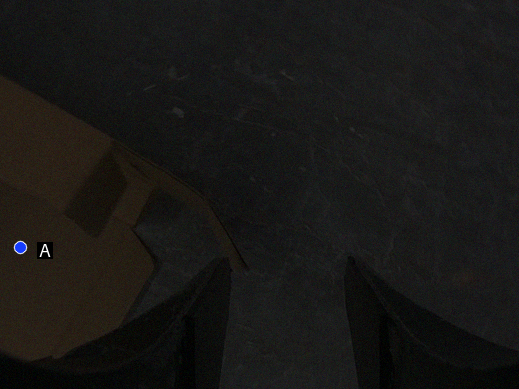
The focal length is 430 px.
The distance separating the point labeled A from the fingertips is 191 mm.
